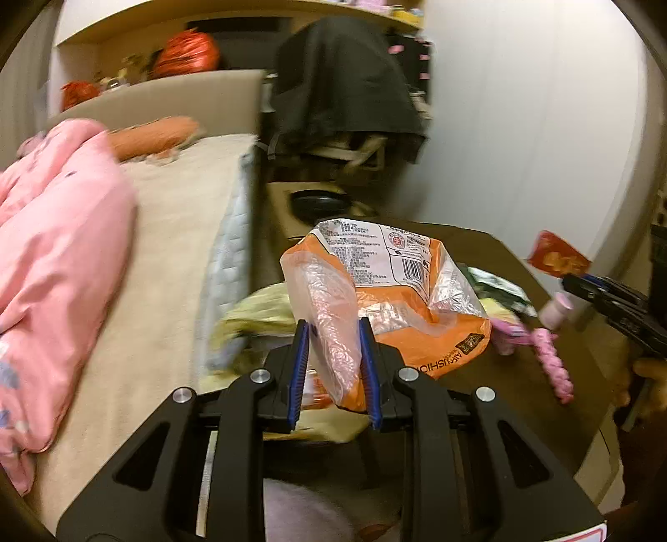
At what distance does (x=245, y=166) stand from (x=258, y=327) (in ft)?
2.090

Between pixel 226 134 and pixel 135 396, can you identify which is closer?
pixel 135 396

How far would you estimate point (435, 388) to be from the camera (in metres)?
0.069

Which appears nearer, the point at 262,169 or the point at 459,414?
the point at 459,414

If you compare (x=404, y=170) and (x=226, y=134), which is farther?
(x=404, y=170)

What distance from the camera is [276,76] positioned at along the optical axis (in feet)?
2.758

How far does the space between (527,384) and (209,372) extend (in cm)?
42.9

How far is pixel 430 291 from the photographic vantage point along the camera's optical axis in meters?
0.171

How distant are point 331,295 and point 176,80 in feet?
4.359

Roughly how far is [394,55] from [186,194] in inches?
53.51

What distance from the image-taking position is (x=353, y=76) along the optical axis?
0.769 m

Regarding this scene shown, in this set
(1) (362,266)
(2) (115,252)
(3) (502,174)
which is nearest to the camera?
(1) (362,266)

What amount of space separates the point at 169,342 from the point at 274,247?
2.697ft

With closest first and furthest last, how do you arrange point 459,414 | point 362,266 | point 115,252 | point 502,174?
point 459,414
point 362,266
point 115,252
point 502,174

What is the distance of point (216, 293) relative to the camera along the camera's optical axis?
0.334 metres

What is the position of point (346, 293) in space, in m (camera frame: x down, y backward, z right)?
(0.014, -0.133, 0.008)

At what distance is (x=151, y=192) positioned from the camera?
0.512 metres

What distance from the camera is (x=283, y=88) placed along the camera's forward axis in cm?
86.5

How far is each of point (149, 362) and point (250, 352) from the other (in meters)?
0.121

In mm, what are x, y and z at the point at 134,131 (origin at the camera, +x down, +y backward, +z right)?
(-577, -740, -847)

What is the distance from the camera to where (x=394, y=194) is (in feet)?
5.684

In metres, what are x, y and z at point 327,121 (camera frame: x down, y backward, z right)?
(-0.560, -0.885, -0.015)

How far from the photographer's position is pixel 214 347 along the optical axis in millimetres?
262
